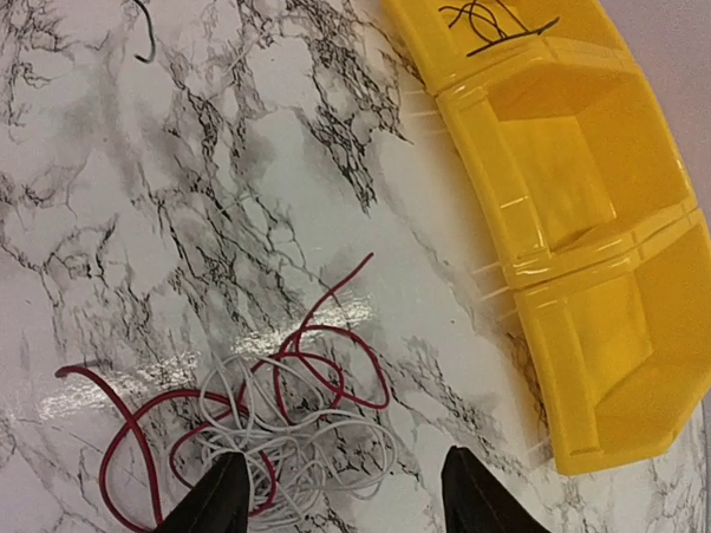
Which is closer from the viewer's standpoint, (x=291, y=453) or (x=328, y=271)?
(x=291, y=453)

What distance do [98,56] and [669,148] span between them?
39.2cm

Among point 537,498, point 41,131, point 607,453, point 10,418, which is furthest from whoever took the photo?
point 537,498

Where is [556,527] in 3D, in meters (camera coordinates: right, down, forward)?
(0.146, 0.186, 0.226)

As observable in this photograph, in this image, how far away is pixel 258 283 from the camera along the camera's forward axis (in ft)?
0.64

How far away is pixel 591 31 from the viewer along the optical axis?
0.838ft

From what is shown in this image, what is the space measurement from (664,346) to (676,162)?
153 mm

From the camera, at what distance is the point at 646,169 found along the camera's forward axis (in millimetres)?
257

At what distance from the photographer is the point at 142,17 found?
20.0cm

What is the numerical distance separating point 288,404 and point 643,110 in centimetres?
31.9

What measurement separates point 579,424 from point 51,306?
0.29m

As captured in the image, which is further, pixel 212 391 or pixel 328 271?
pixel 328 271

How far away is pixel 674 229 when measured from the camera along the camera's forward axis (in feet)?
0.68

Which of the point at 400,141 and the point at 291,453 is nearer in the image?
the point at 291,453

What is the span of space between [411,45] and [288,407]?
0.22m

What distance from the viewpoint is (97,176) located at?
6.96 inches

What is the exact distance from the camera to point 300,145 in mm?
217

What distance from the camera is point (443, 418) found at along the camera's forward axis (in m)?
0.21

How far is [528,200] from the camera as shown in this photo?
205 millimetres

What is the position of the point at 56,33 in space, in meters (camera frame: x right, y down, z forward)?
(-0.188, -0.147, 0.179)

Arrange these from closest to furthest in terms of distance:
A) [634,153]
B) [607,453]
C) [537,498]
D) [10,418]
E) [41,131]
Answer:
[10,418]
[41,131]
[607,453]
[537,498]
[634,153]

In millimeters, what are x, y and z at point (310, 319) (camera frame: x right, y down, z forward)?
(-23, 26, 200)

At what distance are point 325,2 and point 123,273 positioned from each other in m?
0.22
